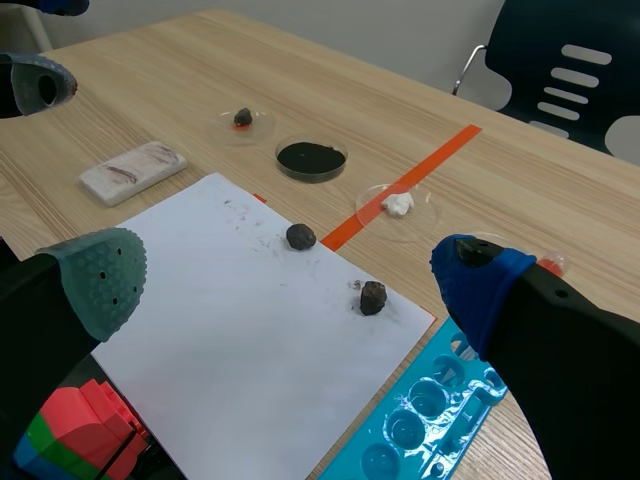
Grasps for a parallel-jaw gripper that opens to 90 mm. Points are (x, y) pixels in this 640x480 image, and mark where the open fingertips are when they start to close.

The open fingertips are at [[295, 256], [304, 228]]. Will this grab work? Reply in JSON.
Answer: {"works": true}

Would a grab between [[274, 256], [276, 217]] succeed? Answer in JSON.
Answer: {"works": false, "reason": "misses"}

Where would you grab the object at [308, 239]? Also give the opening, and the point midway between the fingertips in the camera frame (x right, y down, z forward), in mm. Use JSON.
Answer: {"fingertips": [[301, 222], [303, 261]], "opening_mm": 53, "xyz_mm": [-24, 3, 391]}

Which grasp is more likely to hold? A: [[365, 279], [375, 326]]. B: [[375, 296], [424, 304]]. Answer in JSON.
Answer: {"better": "A", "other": "finger_hits_object"}

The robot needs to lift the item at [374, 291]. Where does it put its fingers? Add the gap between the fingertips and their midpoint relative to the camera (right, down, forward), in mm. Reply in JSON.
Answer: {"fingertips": [[348, 296], [397, 307]], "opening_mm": 43, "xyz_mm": [40, 56, 344]}

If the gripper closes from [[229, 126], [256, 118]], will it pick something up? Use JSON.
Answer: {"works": true}

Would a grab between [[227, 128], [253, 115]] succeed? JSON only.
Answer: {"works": true}

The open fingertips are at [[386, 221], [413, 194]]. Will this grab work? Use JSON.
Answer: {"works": true}

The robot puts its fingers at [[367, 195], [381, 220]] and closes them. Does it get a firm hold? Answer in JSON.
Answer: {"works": false, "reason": "misses"}

